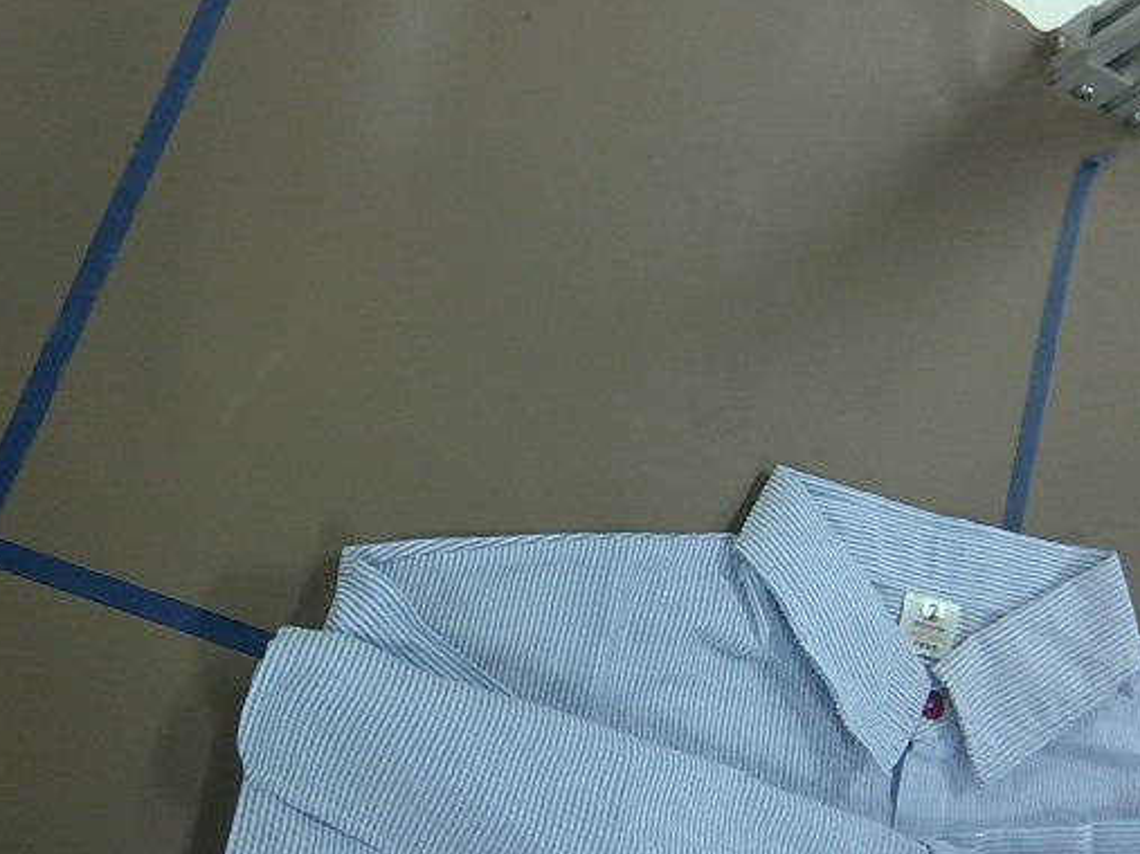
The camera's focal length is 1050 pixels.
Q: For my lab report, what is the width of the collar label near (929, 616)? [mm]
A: 26 mm
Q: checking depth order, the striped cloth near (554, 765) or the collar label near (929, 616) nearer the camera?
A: the striped cloth
